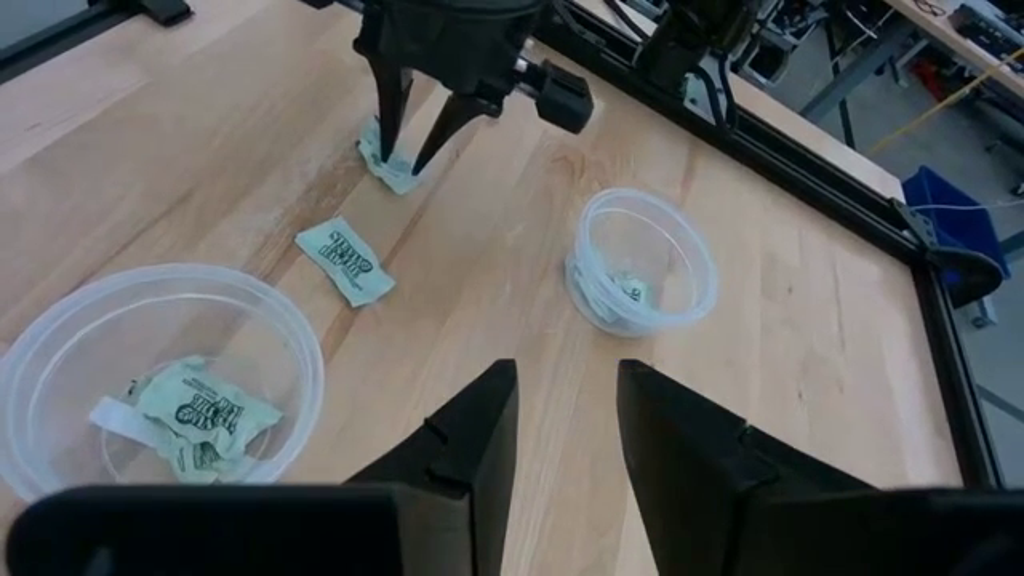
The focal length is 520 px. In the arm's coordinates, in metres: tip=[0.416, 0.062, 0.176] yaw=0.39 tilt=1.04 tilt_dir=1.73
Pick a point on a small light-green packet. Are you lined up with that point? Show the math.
Small light-green packet: at (336, 248)
Going straight down, the gripper lands at: (397, 539)
Gap right in the picture ≈ -0.061 m
Gap up in the picture ≈ 0.154 m
Picture right, in the arm's axes = (cos(yaw), sin(yaw)) = (cos(0.39), sin(0.39)) = (0.925, 0.380)
Picture up, in the arm's axes = (-sin(yaw), cos(yaw)) = (-0.380, 0.925)
Move = gap right × picture right + gap up × picture up = -0.061 × (0.925, 0.380) + 0.154 × (-0.380, 0.925) = (-0.115, 0.119) m
New position = tip + move = (0.416, 0.062) + (-0.115, 0.119) = (0.301, 0.181) m
Distance to move = √((-0.115)² + 0.119²) = 0.165 m
Lined up (within 0.02 m)? 0.165 ≥ 0.02, so no
